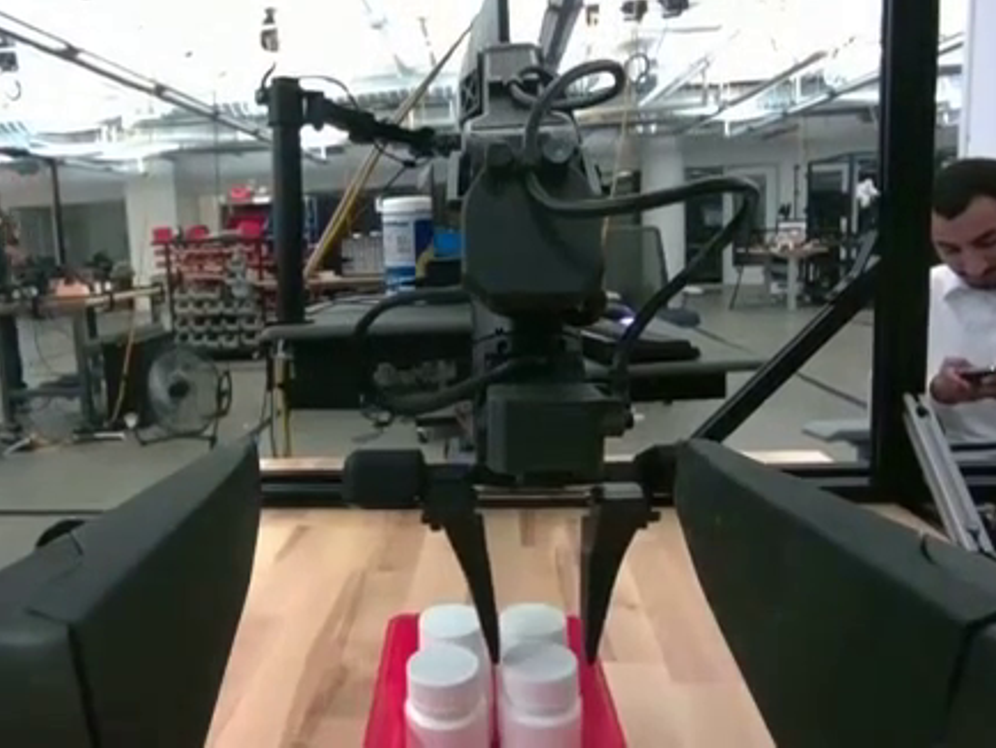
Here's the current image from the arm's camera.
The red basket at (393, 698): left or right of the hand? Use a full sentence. The side of the gripper that the red basket is on is the left.
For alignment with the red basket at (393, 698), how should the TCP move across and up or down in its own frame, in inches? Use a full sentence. The in-plane displacement from the gripper axis to the red basket at (393, 698) amounts to 0.6 inches left and 10.3 inches down.
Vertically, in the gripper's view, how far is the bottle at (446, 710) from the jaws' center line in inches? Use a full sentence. In the wrist camera image, the vertical offset of the bottle at (446, 710) from the gripper's pointing line is 9.0 inches down.
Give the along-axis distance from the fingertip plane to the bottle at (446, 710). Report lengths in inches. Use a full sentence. Depth-wise, along the approach, the bottle at (446, 710) lies in front of the fingers by 6.9 inches.
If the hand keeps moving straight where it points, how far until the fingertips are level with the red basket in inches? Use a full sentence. Along the tool axis, the red basket sits beyond the tool tip by 8.4 inches.
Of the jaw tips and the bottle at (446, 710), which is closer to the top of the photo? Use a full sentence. The jaw tips are nearer the top of the photo than the bottle at (446, 710).
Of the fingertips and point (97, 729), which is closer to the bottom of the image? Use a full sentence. Point (97, 729) is nearer the bottom of the image than the fingertips.
